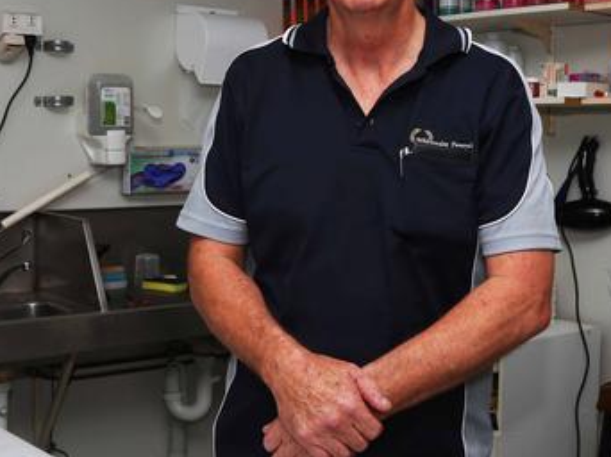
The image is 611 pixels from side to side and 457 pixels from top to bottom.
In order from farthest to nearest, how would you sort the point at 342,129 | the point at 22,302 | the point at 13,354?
the point at 22,302
the point at 13,354
the point at 342,129

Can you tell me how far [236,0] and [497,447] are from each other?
1711 millimetres

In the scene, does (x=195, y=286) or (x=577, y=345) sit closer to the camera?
(x=195, y=286)

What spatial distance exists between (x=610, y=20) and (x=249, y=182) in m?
1.74

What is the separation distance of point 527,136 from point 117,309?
4.87ft

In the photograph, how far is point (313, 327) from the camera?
1.60 meters

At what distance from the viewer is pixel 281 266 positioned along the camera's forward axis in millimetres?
1629

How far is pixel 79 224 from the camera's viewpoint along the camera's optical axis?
2.92 metres

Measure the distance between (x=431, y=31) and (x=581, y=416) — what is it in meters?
1.72

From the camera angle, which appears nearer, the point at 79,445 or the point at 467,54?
the point at 467,54

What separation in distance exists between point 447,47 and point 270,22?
2081 millimetres

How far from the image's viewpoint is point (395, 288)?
1.57 meters

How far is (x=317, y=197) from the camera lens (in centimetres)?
157

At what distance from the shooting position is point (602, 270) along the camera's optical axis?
3.11 metres

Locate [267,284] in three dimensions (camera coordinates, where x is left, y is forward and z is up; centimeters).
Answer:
(6, 166, -9)

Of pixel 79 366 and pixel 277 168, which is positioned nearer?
pixel 277 168

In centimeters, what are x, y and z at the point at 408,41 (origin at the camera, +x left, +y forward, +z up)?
(-17, 165, 30)

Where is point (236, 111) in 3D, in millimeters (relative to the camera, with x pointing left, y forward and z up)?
(114, 1692, 193)

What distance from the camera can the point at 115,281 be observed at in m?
3.20

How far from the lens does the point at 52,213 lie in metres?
3.04

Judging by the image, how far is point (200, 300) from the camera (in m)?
1.69

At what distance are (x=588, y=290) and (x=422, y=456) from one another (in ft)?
5.58

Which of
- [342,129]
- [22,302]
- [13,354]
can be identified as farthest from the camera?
[22,302]
